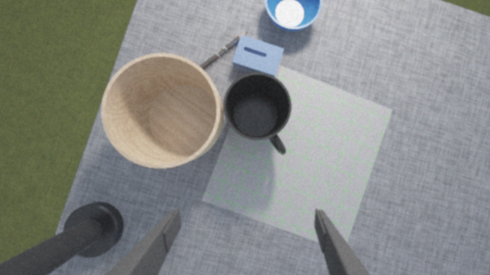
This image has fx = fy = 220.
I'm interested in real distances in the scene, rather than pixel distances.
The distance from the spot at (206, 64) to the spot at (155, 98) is 0.112 m.
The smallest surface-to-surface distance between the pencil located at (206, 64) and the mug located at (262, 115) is 0.082 m.
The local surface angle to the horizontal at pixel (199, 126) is 0 deg.
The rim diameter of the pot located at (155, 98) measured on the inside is 0.148 m.
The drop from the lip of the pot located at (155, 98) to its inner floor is 0.110 m.
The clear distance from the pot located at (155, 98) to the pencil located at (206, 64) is 0.014 m.
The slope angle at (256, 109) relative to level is 0 deg.
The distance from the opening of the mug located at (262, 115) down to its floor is 0.096 m.
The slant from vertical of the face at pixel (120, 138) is 1 deg.
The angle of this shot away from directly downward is 2 deg.
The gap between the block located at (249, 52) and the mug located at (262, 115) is 0.027 m.
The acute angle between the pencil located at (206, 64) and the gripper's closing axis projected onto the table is 40 deg.
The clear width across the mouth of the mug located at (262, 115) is 0.092 m.
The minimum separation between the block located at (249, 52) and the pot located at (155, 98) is 0.058 m.
